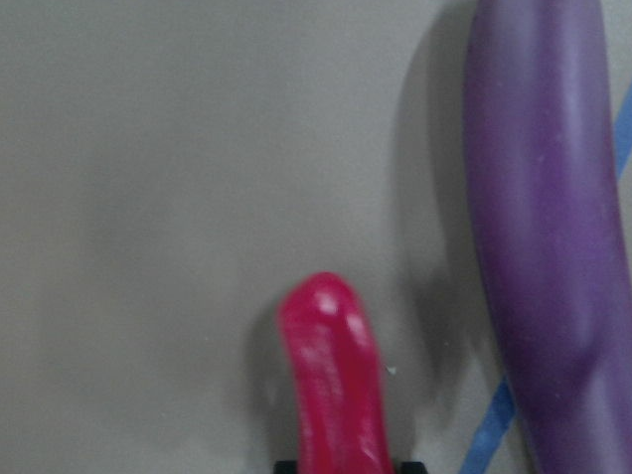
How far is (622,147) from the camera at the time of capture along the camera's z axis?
0.16m

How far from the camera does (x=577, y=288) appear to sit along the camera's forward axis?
0.433ft

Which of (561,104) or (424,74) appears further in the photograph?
(424,74)

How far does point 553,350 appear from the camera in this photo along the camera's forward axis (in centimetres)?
13.6

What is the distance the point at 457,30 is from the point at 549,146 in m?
0.06

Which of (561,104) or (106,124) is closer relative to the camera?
(561,104)

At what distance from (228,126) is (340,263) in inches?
2.39

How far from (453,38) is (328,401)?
0.13m

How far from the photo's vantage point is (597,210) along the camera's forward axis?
0.431 ft

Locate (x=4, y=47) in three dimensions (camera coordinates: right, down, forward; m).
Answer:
(-0.105, -0.064, 0.155)

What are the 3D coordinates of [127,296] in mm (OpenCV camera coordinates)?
(-65, 20, 158)

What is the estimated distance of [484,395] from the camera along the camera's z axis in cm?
16.4

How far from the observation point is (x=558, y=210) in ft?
0.43

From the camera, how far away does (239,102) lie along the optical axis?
0.16 m

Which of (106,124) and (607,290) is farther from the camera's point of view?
(106,124)

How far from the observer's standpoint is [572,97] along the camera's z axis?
0.13m

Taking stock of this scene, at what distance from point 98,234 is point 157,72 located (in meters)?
0.06

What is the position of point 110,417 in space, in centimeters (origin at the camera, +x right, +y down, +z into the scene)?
(-7.1, 6.2, 15.8)

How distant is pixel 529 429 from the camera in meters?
0.15

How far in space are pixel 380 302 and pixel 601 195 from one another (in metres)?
0.07

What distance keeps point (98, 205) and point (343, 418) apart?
10.7 centimetres
